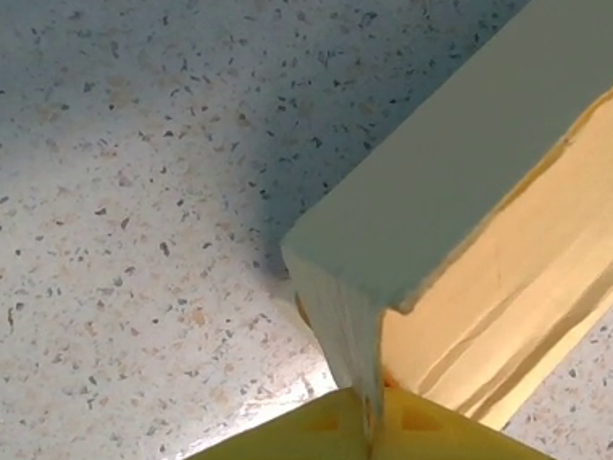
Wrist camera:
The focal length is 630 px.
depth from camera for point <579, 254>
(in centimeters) Estimated at 18.2 centimeters.
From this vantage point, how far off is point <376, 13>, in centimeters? Somewhere near 20.4 centimeters.
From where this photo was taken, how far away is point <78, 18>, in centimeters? About 18.7 centimeters from the camera.
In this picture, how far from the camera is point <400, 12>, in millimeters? About 206 millimeters.
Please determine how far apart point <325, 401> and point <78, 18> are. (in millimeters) Close to 149 millimeters.
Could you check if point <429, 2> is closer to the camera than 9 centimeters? no
